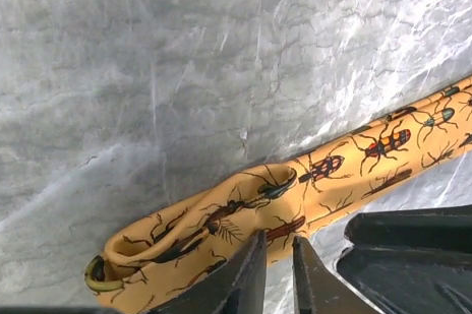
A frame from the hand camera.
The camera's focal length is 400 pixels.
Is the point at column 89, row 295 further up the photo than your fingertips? No.
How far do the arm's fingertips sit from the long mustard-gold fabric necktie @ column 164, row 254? That's about 0.04 m.
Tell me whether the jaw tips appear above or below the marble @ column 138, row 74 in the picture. The jaw tips appear below the marble @ column 138, row 74 in the picture.
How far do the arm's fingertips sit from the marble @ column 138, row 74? That's about 0.07 m.
